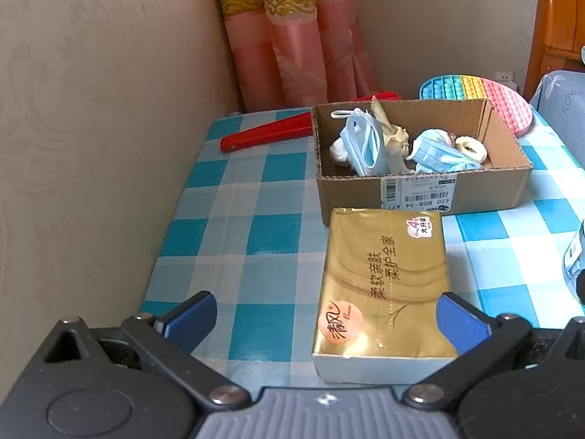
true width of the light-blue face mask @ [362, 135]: 4 cm
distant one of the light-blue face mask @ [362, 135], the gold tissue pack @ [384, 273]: the light-blue face mask
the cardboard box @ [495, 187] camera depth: 31 cm
